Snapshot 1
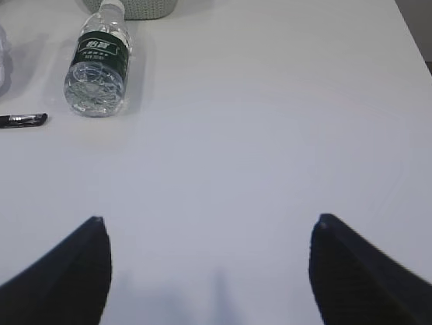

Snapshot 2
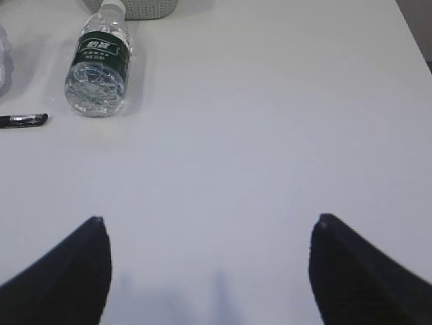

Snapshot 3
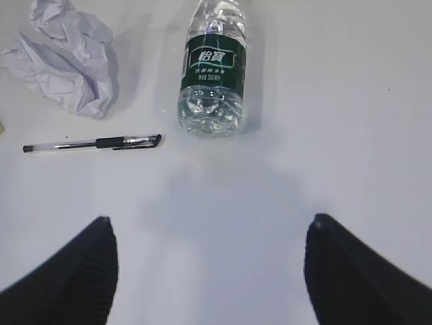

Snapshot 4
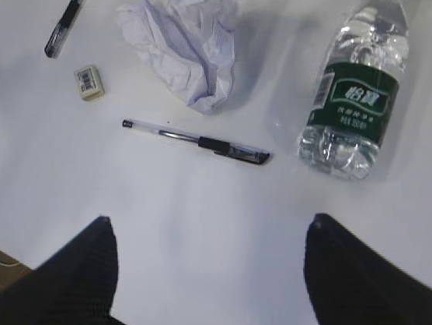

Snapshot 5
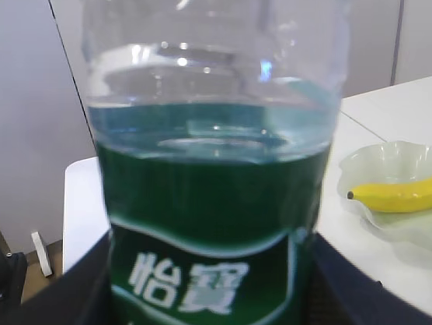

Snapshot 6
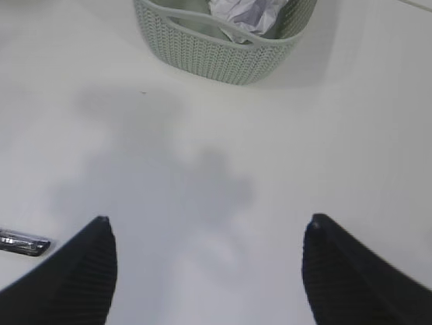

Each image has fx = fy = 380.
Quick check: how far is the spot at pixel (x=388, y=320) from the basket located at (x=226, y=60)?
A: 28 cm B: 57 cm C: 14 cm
A

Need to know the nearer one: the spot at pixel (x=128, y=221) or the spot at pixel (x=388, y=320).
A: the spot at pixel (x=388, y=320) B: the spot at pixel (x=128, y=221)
A

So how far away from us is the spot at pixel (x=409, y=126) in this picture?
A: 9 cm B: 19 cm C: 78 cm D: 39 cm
D

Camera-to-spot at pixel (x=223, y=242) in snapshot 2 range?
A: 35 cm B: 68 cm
A

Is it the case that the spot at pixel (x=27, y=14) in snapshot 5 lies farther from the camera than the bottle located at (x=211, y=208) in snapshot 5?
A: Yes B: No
A

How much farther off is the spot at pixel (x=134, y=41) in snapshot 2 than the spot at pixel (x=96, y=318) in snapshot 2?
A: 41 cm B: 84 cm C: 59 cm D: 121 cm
A

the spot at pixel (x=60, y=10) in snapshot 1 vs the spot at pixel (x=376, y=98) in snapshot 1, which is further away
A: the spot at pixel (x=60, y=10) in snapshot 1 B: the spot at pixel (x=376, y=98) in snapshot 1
A

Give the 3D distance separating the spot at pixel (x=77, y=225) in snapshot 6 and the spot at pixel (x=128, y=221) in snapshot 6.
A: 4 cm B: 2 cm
A

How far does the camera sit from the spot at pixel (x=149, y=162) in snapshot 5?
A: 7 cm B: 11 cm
A

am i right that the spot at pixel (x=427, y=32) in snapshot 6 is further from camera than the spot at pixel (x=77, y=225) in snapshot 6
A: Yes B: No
A

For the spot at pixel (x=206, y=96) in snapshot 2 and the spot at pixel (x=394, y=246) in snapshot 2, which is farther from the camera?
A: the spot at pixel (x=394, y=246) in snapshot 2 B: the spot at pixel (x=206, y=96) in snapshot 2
B

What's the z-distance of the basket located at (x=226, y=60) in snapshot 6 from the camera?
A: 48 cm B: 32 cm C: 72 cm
B

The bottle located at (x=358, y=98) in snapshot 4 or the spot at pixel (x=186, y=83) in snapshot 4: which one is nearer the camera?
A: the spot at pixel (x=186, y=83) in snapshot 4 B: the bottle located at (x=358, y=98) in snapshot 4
B

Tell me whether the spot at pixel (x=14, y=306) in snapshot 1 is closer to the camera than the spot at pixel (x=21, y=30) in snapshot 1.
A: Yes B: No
A

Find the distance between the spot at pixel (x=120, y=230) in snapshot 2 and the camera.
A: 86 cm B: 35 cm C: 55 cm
B

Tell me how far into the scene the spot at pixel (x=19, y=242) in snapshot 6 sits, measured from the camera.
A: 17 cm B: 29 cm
B

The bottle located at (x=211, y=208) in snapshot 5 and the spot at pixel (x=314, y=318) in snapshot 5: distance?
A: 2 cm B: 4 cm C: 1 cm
B

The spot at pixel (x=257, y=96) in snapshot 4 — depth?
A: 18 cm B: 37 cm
B

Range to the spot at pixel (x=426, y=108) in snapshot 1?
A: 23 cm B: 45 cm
B

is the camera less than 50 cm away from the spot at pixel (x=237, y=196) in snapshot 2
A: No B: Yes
B

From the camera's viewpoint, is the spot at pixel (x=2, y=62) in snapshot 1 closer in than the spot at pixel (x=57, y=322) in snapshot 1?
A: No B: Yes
A

